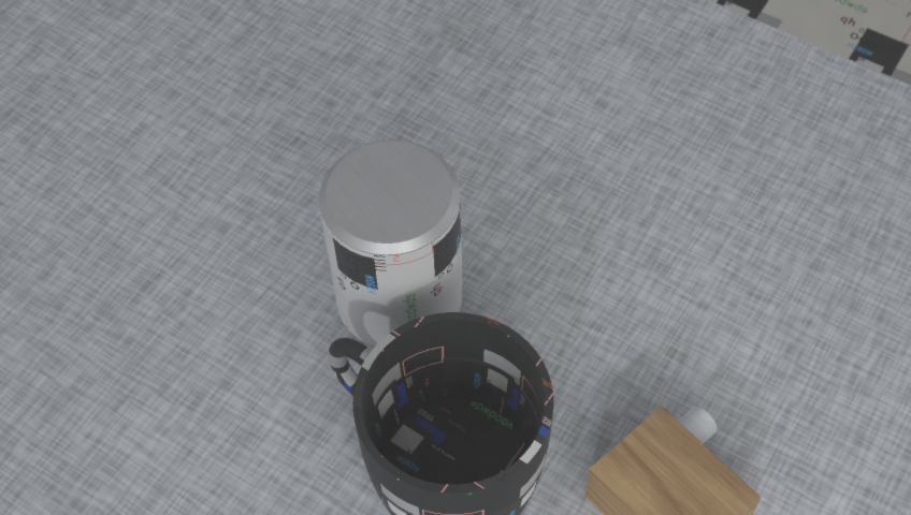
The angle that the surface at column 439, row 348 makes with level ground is 88°.
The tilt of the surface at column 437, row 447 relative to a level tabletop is 0°.
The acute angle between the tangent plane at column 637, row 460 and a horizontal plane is 0°.
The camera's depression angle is 57°.
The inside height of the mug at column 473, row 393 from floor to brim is 8.1 centimetres.
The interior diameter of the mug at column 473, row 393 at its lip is 9.1 centimetres.
